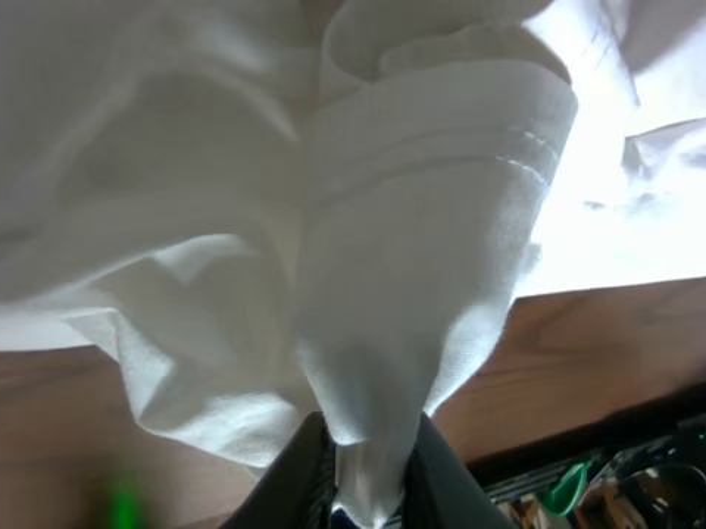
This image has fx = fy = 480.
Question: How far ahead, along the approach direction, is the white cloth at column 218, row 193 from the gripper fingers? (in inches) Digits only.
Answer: 2.8

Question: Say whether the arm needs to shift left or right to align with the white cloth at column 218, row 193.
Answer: left

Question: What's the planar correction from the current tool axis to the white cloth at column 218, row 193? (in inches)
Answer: 1.7 left and 1.1 up

